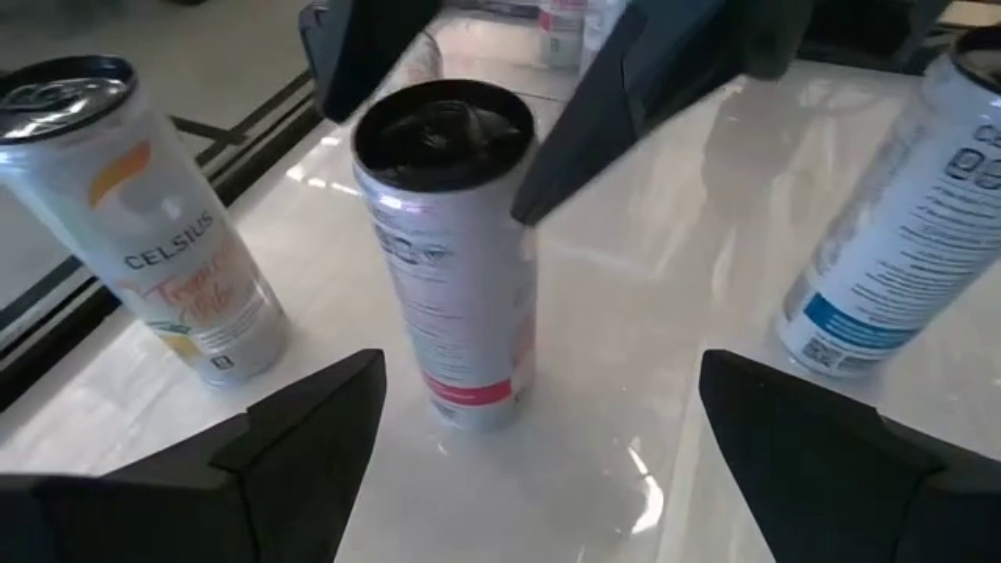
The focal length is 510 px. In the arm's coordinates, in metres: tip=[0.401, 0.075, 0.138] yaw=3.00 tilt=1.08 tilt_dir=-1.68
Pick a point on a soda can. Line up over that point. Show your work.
Soda can: at (909, 244)
Spot straight below the gripper: (546, 557)
Gap right in the image: about 0.145 m
Gap up in the image: about 0.084 m
Image right, in the arm's axes = (cos(yaw), sin(yaw)) = (cos(3.00), sin(3.00)) = (-0.990, 0.141)
Image up, in the arm's axes = (-sin(yaw), cos(yaw)) = (-0.141, -0.990)
Move = gap right * image right + gap up * image up = 0.145 * (-0.990, 0.141) + 0.084 * (-0.141, -0.990) = (-0.155, -0.063) m
Target = tip + move = (0.401, 0.075) + (-0.155, -0.063) = (0.246, 0.012) m
Length of the move = sqrt((-0.155)^2 + (-0.063)^2) = 0.167 m
Already lined up (within 0.02 m)? 0.167 >= 0.02, so no
